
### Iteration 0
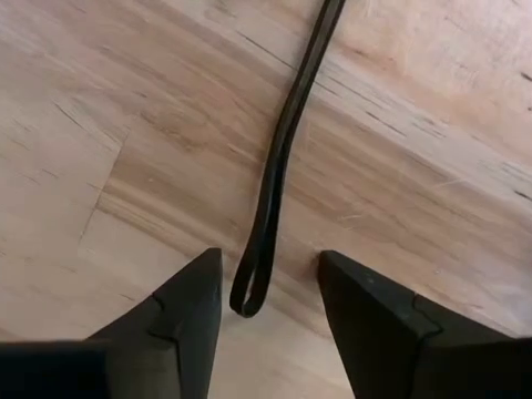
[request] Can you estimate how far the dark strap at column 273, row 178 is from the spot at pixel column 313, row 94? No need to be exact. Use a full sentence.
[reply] The 3D distance between the spot at pixel column 313, row 94 and the dark strap at column 273, row 178 comes to 26 mm.
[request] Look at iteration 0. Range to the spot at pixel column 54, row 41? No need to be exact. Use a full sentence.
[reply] The camera sees the spot at pixel column 54, row 41 at a depth of 93 mm.

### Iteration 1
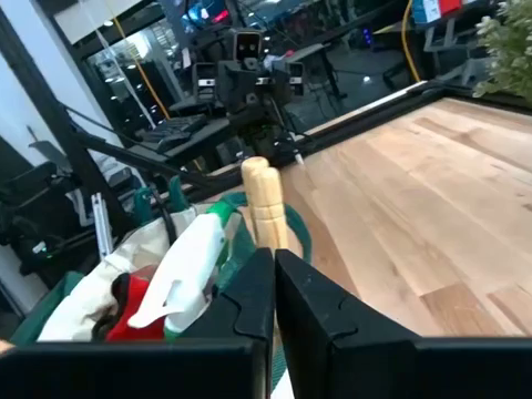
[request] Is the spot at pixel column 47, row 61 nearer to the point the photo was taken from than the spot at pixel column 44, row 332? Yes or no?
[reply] no
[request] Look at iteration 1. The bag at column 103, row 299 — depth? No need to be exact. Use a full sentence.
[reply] Measured from the camera, the bag at column 103, row 299 is 256 mm away.
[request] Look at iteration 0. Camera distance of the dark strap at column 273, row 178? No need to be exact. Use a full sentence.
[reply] In camera coordinates, the dark strap at column 273, row 178 has a depth of 102 mm.
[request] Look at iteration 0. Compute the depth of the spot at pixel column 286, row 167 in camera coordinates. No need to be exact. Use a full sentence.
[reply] Looking through the camera, the spot at pixel column 286, row 167 is about 104 mm away.
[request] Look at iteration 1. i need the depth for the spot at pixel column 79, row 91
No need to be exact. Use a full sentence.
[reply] From the lens, the spot at pixel column 79, row 91 is about 3664 mm away.
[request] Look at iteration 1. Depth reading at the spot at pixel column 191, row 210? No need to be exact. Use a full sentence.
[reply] Relative to the camera, the spot at pixel column 191, row 210 sits at a depth of 298 mm.
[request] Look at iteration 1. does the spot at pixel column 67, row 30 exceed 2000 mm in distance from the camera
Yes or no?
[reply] yes
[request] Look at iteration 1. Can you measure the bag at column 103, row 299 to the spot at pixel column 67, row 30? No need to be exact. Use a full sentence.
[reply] The Euclidean distance from the bag at column 103, row 299 to the spot at pixel column 67, row 30 measures 4411 mm.
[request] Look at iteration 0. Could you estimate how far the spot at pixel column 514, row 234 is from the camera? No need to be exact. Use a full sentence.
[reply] Along the camera's viewing axis, the spot at pixel column 514, row 234 is 112 mm out.
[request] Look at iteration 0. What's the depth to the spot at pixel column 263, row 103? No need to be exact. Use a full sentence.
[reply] The spot at pixel column 263, row 103 has a depth from the camera of 100 mm.
